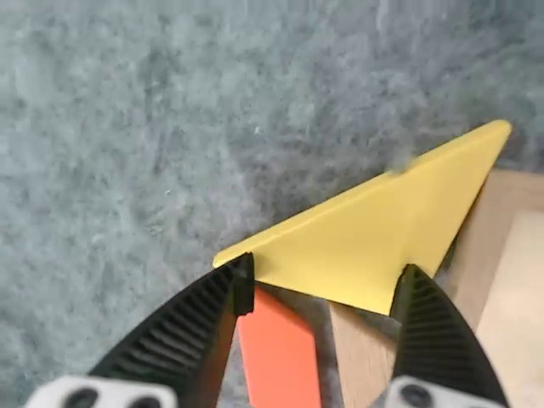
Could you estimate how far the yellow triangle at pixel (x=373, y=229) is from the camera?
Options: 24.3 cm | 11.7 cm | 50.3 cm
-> 11.7 cm
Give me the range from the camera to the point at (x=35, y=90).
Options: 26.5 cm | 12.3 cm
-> 12.3 cm
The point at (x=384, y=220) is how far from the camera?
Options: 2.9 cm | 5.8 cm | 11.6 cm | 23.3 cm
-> 11.6 cm
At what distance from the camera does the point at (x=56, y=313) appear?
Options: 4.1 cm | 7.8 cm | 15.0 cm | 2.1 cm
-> 15.0 cm
